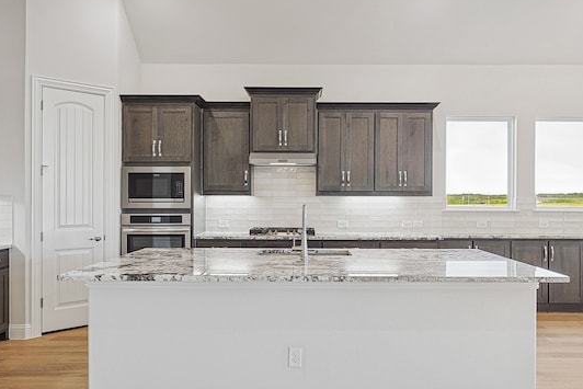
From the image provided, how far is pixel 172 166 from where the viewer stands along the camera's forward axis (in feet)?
18.9

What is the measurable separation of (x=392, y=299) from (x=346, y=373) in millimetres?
530

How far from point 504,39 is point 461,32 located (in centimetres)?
55

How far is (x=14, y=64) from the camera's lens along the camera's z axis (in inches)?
197

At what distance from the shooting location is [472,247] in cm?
585

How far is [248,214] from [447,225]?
255 cm

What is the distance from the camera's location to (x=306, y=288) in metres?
3.08

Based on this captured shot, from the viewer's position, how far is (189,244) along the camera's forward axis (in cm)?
567

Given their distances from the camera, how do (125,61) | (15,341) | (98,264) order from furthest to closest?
(125,61), (15,341), (98,264)

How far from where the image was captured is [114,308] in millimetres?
3125

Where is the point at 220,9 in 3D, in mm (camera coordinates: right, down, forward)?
(-811, -2131, 5926)

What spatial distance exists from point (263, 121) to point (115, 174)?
1.74 metres

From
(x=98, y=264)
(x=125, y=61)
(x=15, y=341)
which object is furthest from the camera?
(x=125, y=61)

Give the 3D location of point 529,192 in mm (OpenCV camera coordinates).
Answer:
(3053, -28, 6413)

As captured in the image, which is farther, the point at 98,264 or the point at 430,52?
the point at 430,52

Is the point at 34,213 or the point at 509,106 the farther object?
the point at 509,106

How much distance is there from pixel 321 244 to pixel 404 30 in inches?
108

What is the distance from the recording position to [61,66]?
5.21 meters

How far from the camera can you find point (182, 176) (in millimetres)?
5720

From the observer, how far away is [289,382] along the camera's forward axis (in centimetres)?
310

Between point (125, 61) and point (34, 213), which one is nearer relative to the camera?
point (34, 213)

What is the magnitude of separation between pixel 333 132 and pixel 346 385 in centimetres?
354

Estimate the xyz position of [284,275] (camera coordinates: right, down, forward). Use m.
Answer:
(-0.04, 0.45, 2.81)
